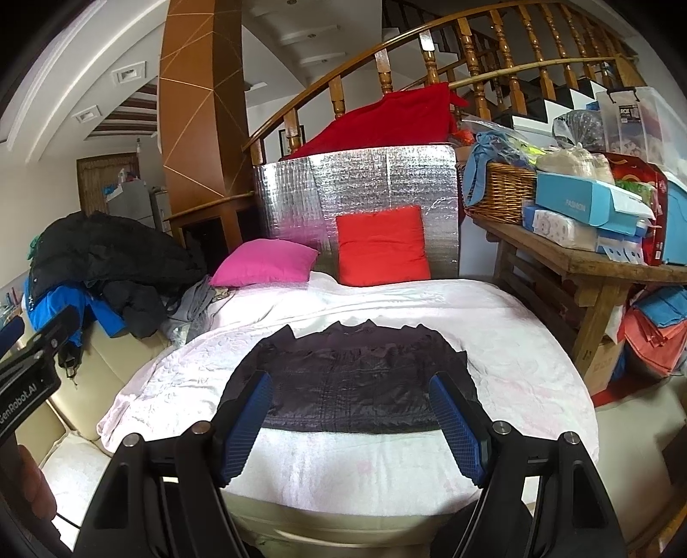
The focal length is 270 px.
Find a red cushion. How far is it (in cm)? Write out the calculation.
Location: (382, 244)
Endpoints: (338, 252), (424, 242)
Span in pixels = sqrt((424 - 338)^2 + (252 - 242)^2) = 87 px
Physical span ≈ 39.5 cm
Distance from the camera = focal length * physical span / span in pixels = 270 * 39.5 / 87 = 122.6 cm
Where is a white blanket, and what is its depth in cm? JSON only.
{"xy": [515, 364], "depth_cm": 52.5}
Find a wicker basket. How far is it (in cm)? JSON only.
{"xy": [498, 189], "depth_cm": 73.8}
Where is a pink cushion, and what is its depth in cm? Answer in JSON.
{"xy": [265, 268], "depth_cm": 92.2}
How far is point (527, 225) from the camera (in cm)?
69.0
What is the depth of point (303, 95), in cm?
103.2
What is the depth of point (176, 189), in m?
1.048
